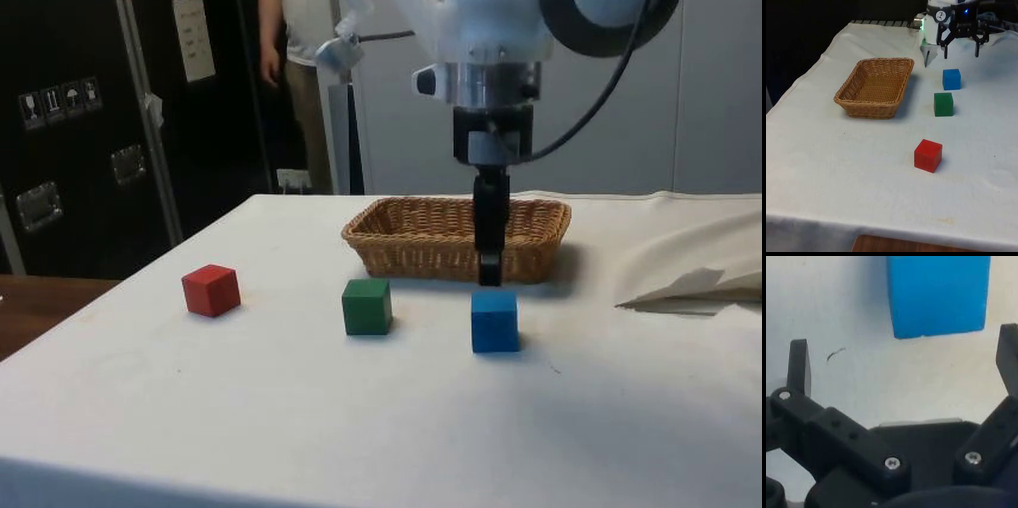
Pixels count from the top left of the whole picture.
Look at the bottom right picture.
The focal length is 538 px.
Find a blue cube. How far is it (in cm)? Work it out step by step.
Position in the image: (937, 275)
Endpoints: (887, 279), (990, 269)
Size in pixels = sqrt((990 - 887)^2 + (279 - 269)^2) = 103 px
Real size ≈ 5.2 cm
Depth = focal length * real size / size in pixels = 538 * 5.2 / 103 = 27.2 cm
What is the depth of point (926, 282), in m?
0.281
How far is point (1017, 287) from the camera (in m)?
0.336
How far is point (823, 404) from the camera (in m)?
0.395
